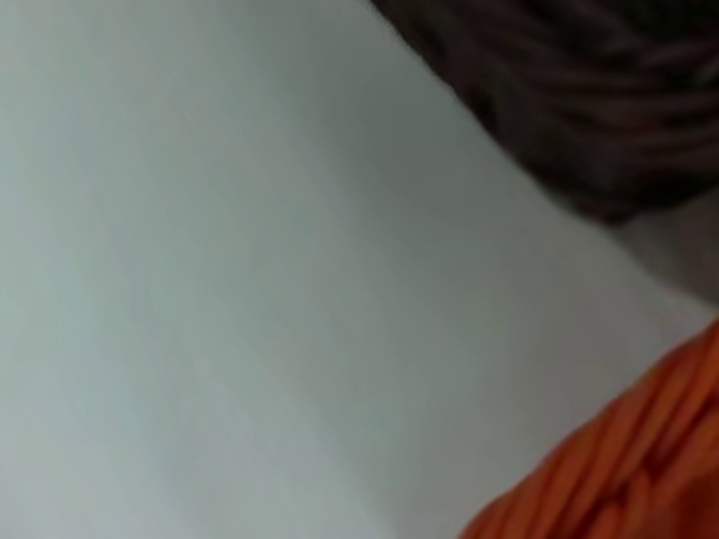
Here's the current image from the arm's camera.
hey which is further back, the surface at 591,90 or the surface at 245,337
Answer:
the surface at 245,337
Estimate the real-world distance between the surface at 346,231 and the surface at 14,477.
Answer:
8.5 cm
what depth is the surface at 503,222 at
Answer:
29.6 cm
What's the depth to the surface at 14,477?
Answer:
27.4 cm
